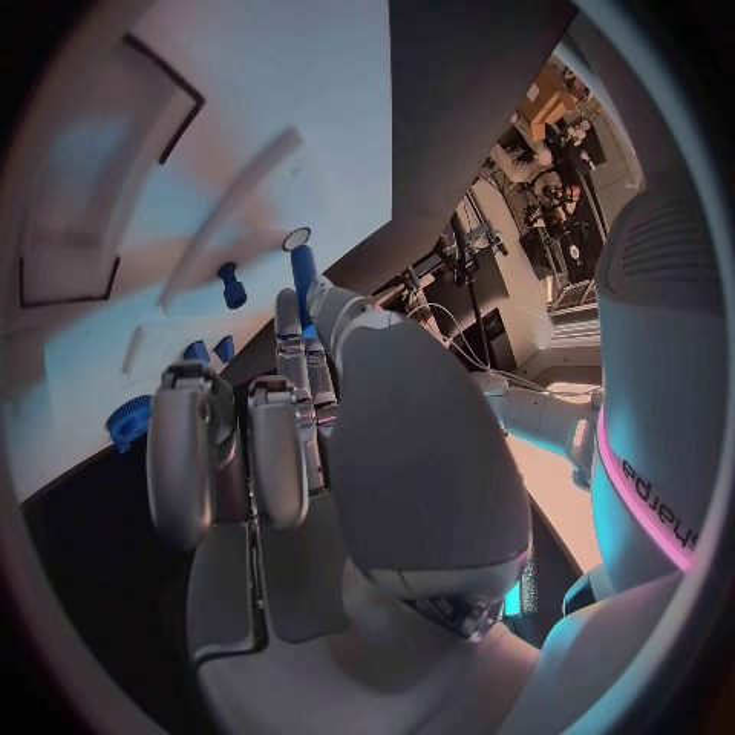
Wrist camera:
the short blue peg at [231, 285] camera distance: 101 mm
the surface at [337, 201] range from camera: 127 mm
real distance the short blue peg at [231, 285] to the surface at [287, 279]: 78 mm
distance camera to the surface at [287, 279]: 174 mm
true distance the surface at [296, 236] to the surface at [369, 135]: 71 mm
closer to viewer the surface at [225, 189] vs the surface at [276, 248]: the surface at [225, 189]
the surface at [296, 236] distance from viewpoint: 126 mm
the surface at [225, 189] distance from the surface at [276, 248]: 57 mm
